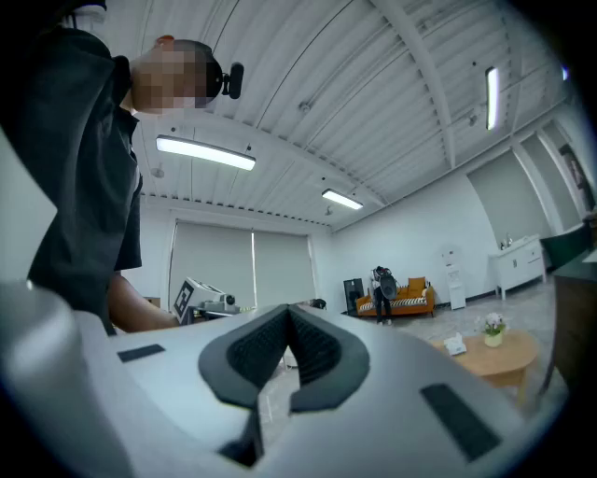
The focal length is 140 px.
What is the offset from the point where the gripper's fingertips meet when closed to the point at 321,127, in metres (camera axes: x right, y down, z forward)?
(0.394, -1.470, 1.394)

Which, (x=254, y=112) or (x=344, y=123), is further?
(x=344, y=123)

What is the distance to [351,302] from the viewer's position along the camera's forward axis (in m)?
3.583

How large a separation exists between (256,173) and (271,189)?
50.0 centimetres

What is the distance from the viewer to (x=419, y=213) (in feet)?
8.672

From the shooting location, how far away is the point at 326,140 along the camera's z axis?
5.622 ft

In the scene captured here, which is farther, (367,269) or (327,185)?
(367,269)

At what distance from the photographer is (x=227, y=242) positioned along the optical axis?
2.998 metres

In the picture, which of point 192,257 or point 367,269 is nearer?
point 192,257

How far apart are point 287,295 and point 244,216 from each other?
7.221ft

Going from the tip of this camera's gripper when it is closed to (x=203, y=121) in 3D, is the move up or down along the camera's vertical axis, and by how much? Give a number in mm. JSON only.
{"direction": "up", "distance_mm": 1307}

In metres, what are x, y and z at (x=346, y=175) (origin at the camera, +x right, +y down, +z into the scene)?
(1.030, -1.157, 2.382)

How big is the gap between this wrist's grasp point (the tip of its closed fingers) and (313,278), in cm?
408.6

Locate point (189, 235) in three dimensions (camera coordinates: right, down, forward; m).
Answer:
(-2.131, -0.051, 2.583)

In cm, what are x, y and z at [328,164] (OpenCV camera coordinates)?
(62.3, -121.5, 212.3)

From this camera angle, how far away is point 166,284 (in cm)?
199.1

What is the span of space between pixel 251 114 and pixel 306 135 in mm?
754

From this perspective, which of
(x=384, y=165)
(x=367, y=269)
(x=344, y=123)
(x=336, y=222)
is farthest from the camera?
(x=336, y=222)

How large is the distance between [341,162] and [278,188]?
1.245m

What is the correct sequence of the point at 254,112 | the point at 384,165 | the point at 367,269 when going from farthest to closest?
the point at 367,269
the point at 384,165
the point at 254,112

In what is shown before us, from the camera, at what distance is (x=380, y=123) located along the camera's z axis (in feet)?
4.637

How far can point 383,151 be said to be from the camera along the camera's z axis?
1.879 meters

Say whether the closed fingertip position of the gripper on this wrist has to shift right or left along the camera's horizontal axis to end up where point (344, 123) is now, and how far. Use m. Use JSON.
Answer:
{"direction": "right", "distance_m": 0.703}

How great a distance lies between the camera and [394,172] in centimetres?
235.1

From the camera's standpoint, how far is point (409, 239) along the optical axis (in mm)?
2801

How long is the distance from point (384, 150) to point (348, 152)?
66.5cm

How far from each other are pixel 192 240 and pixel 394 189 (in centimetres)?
478.0
